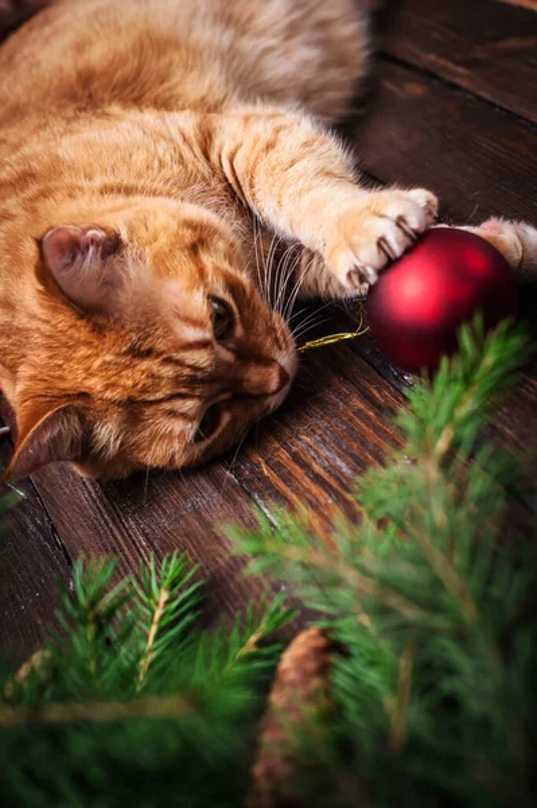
Which lies at a shorter distance from the camera: point 168,419 or the red christmas ornament at 439,296? Return JSON. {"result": "red christmas ornament at 439,296"}
Which lies at a shorter distance from the camera: point 181,186 or point 264,636? Return JSON. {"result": "point 264,636"}
Point 59,403 is less than 0.2 m from camera, true? Return JSON. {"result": false}
